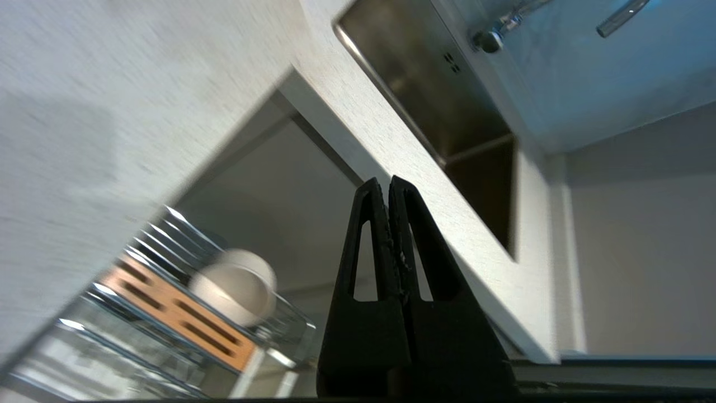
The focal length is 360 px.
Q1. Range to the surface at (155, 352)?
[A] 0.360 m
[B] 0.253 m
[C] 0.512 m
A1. C

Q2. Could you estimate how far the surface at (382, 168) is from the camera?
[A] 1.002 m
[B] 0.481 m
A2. B

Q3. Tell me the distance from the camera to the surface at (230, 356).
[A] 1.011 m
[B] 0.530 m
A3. B

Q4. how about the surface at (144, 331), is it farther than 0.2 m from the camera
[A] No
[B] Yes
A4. B

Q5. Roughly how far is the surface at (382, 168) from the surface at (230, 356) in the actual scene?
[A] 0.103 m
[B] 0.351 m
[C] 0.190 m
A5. B

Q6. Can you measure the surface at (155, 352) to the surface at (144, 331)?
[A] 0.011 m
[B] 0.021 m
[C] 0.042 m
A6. C

